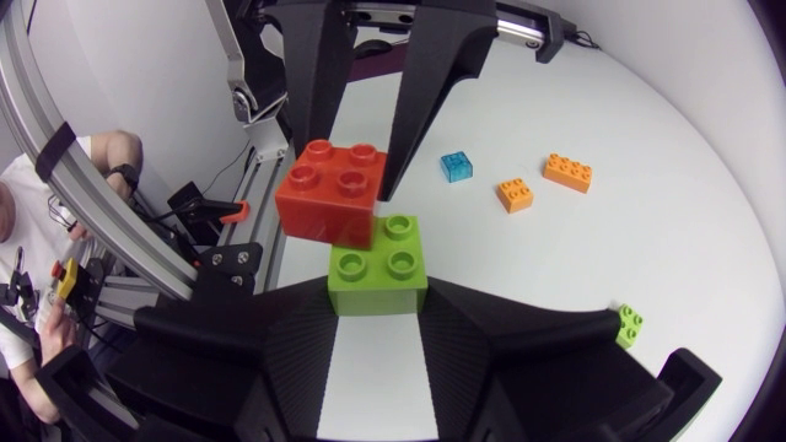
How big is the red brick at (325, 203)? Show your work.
Physical span ~ 3.5 cm
Edge pixels: (318, 241), (336, 147)
Span in the image = sqrt((336 - 318)**2 + (241 - 147)**2) = 96 px
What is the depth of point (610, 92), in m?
0.426
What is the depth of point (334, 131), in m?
0.477
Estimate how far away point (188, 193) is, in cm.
105.2
